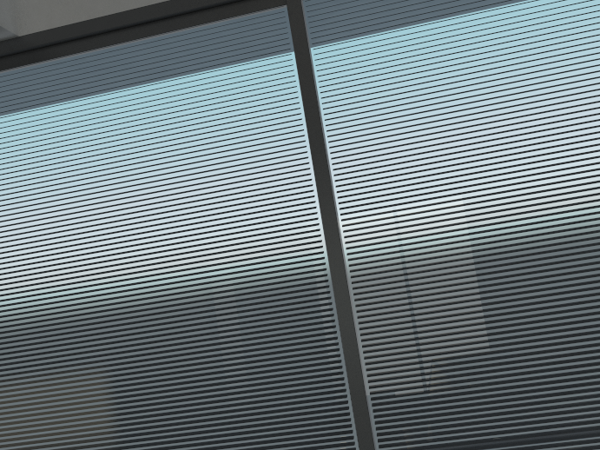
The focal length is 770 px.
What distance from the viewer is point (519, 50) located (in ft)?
7.93

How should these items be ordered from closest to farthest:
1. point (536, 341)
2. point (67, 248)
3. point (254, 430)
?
point (536, 341) < point (254, 430) < point (67, 248)

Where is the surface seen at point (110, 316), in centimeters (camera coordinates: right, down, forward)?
(-65, 31, 263)

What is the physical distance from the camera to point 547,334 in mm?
2343

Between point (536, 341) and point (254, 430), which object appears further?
point (254, 430)

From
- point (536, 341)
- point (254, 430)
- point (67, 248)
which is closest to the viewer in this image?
point (536, 341)

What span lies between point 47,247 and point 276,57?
3.41 ft

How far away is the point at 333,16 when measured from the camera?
2.52 m

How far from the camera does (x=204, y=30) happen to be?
263 cm

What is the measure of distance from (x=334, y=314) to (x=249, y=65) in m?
0.88

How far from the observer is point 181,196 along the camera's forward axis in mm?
2613

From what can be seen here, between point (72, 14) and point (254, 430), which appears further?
point (72, 14)

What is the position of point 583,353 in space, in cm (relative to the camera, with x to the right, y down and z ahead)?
(85, 38, 233)

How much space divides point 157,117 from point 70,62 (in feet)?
1.29

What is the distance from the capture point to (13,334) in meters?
2.70

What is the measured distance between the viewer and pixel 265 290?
251cm

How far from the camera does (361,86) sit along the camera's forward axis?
2499 mm

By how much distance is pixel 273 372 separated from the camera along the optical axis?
2521mm

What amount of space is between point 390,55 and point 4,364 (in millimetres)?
1687

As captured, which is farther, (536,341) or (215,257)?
(215,257)

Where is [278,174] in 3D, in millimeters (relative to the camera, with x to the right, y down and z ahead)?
(-72, -167, 2530)

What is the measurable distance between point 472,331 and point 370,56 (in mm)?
930

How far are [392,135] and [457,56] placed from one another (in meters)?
0.32
